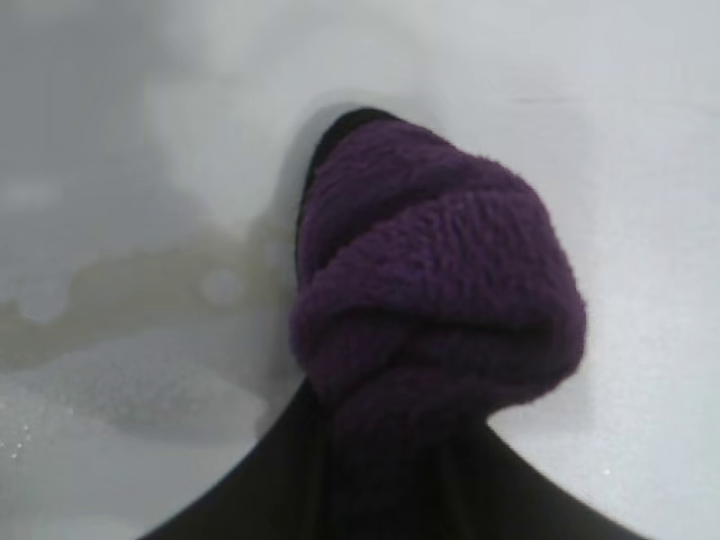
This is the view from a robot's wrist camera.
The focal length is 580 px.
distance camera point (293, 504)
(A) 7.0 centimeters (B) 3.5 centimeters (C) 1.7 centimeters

A

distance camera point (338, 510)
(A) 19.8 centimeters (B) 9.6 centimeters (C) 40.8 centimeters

B

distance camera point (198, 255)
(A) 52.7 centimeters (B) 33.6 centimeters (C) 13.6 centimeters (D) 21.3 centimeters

C

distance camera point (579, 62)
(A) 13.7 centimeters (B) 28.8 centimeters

A

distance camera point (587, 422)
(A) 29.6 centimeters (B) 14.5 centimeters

B

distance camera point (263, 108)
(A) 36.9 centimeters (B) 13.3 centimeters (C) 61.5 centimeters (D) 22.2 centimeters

B

